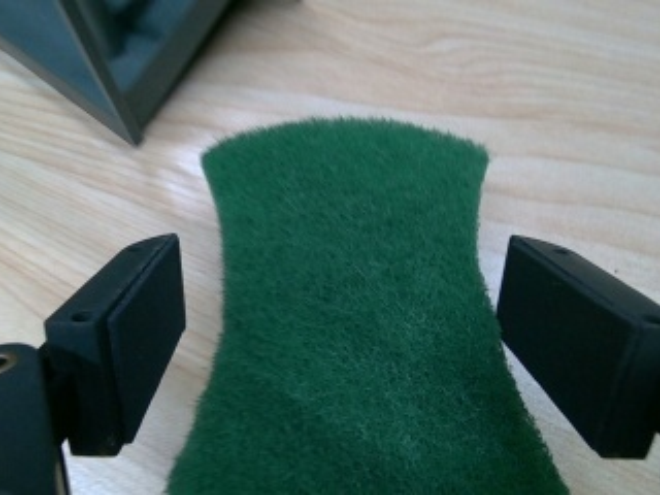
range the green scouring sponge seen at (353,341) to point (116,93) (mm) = 101
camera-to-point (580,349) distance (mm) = 79
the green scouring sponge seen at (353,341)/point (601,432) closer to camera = point (601,432)
